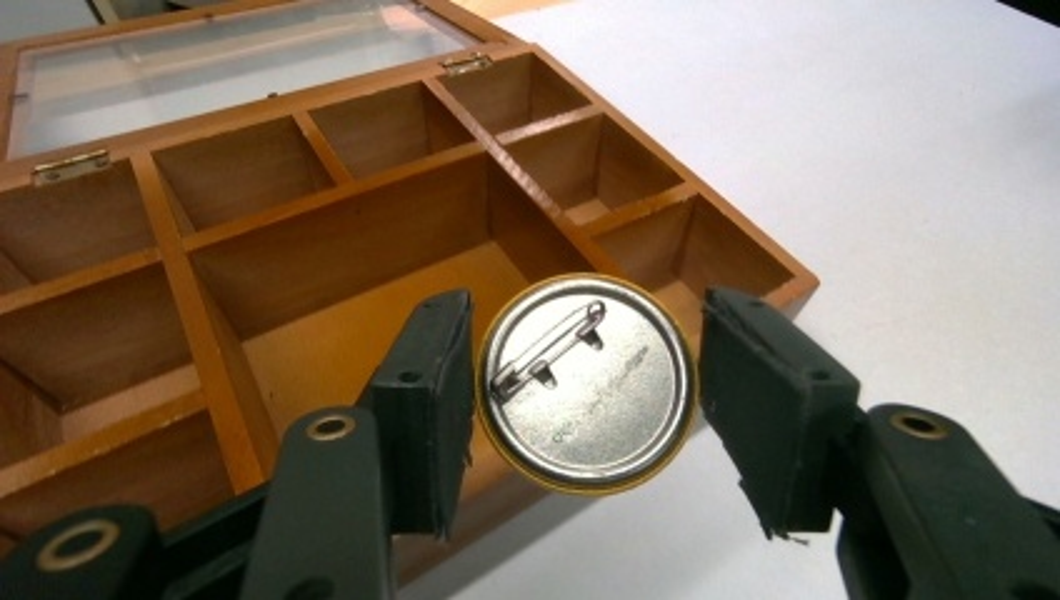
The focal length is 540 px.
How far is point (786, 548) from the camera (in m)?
0.189
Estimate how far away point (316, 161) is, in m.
0.233
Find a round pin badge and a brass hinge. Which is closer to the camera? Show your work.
Round pin badge: pixel (586, 368), depth ≈ 9.4 cm
Brass hinge: pixel (78, 166), depth ≈ 21.3 cm
Depths: 9.4 < 21.3
Closer to the camera: round pin badge
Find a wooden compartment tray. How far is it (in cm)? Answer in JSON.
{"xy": [223, 268], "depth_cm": 19.8}
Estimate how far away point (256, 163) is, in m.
0.245
